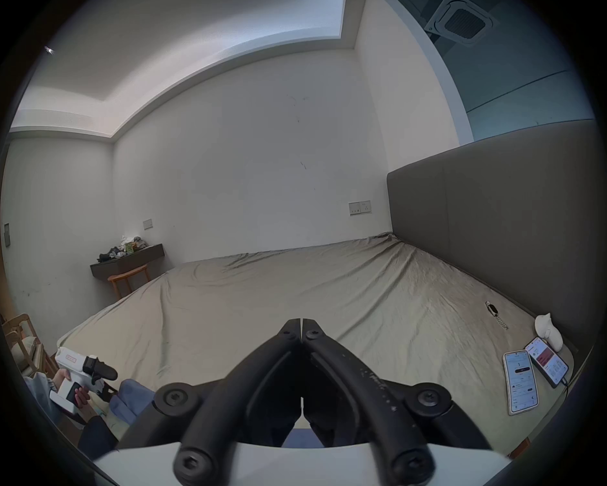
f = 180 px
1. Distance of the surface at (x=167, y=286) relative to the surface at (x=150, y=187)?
1.28 m
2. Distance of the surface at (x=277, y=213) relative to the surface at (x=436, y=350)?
1.36 m
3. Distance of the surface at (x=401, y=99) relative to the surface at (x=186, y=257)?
2.23 m
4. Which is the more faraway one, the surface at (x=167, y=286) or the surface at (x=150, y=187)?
The surface at (x=150, y=187)
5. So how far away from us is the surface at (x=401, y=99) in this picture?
0.80 m
